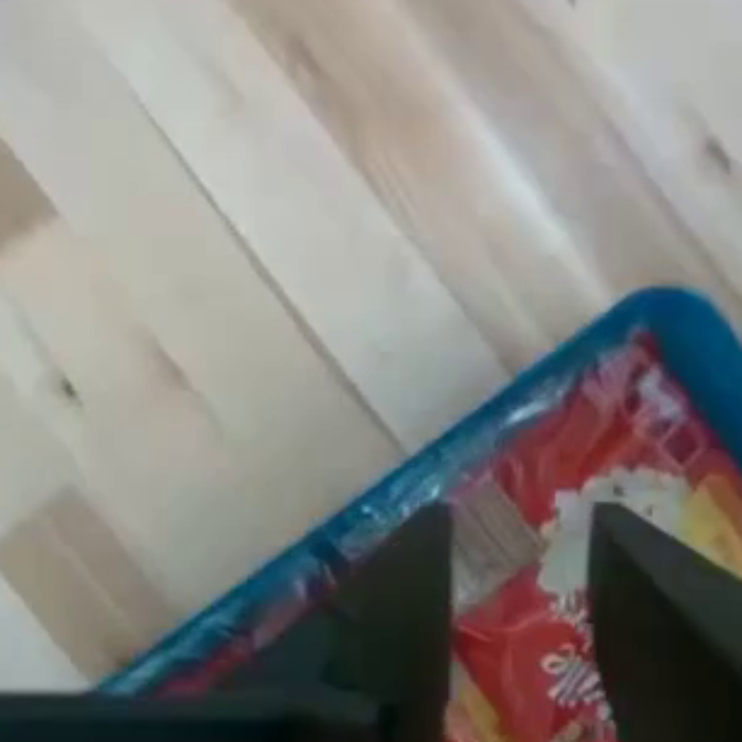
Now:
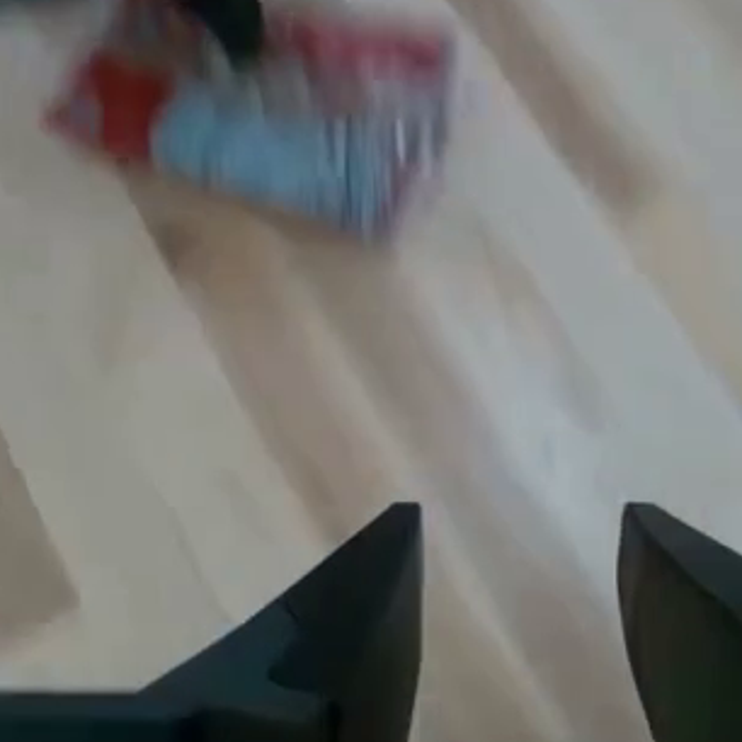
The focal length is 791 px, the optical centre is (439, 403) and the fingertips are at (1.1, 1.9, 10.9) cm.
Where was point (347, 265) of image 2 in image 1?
out of view
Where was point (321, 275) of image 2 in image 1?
out of view
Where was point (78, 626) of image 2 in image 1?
[61, 235]
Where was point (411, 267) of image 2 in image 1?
out of view
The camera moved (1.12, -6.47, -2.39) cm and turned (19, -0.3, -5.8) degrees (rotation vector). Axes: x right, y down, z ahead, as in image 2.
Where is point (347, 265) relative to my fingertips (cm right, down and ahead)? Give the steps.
Same point in image 1: out of view, so can't triangulate
Estimated depth ≈ 34.7 cm
Right of the camera = (x − centre x) × depth ÷ focal length = (347 − 439) × 34.7 ÷ 791 = -4.0 cm
Down from the camera = (y − centre y) × depth ÷ focal length = (265 − 403) × 34.7 ÷ 791 = -6.1 cm
Offset = (right, down, depth) − fingertips = (-4.0, -6.1, 34.7) − (1.1, 1.9, 10.9) = (-5.1, -8.0, 23.8) cm
Would closing now pinch that exact spot? no
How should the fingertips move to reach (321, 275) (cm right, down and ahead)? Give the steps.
Same point in image 1: out of view, so can't triangulate
Estimated depth ≈ 34.5 cm
Right of the camera = (x − centre x) × depth ÷ focal length = (321 − 439) × 34.5 ÷ 791 = -5.1 cm
Down from the camera = (y − centre y) × depth ÷ focal length = (275 − 403) × 34.5 ÷ 791 = -5.6 cm
Offset = (right, down, depth) − fingertips = (-5.1, -5.6, 34.5) − (1.1, 1.9, 10.9) = (-6.2, -7.5, 23.6) cm
Would closing now pinch that exact spot? no
